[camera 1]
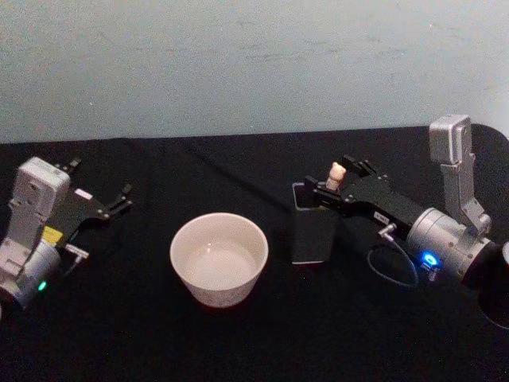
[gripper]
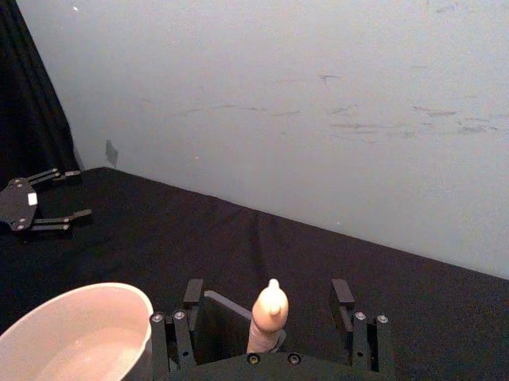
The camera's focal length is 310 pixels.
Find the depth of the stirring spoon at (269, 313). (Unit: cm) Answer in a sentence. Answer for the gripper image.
Measured from the camera, the stirring spoon at (269, 313) is 13.8 centimeters away.
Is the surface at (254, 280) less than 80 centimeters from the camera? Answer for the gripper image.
yes
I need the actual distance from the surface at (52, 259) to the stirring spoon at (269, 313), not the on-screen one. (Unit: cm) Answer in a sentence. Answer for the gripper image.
As the crow flies, the surface at (52, 259) to the stirring spoon at (269, 313) is 46.8 centimeters.
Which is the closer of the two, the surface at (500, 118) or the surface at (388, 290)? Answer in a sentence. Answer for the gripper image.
Between the surface at (388, 290) and the surface at (500, 118), the nearer to the camera turns out to be the surface at (500, 118).
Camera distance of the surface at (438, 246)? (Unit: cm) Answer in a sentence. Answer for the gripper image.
The camera sees the surface at (438, 246) at a depth of 38.2 centimeters.
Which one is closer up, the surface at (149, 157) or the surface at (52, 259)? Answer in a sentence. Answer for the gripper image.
The nearer to the camera, of the surface at (149, 157) and the surface at (52, 259), is the surface at (52, 259).
